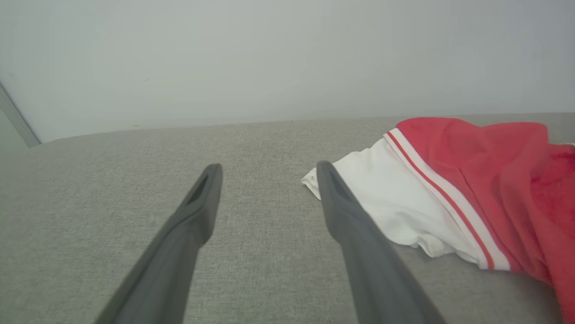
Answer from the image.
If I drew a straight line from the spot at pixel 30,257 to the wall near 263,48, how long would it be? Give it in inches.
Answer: 17.9 in.
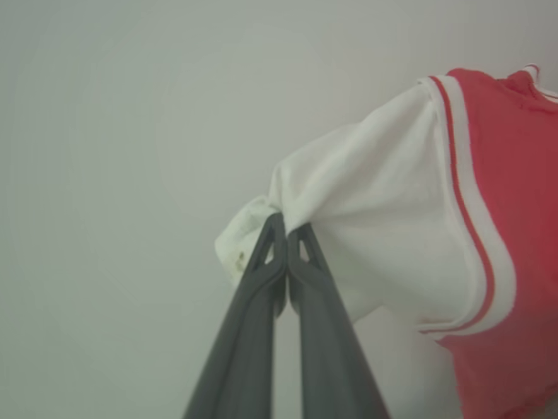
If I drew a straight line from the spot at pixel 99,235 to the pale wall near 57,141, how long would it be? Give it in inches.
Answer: 3.6 in.
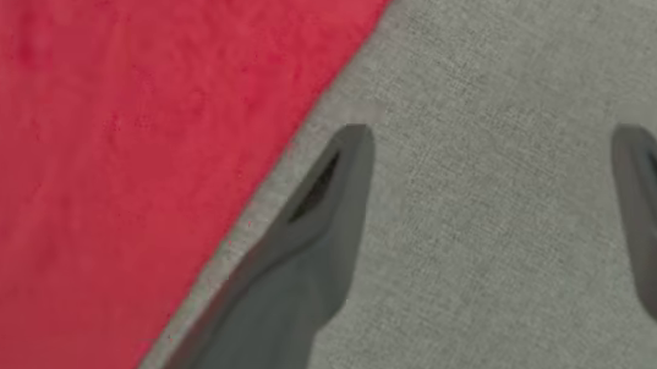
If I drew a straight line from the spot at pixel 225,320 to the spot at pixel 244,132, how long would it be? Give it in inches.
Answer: 6.8 in.
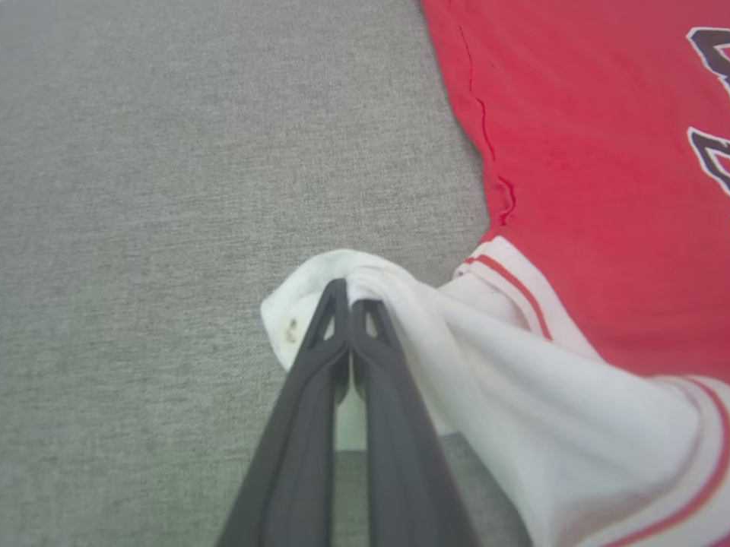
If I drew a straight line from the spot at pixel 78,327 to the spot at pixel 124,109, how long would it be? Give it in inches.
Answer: 4.7 in.
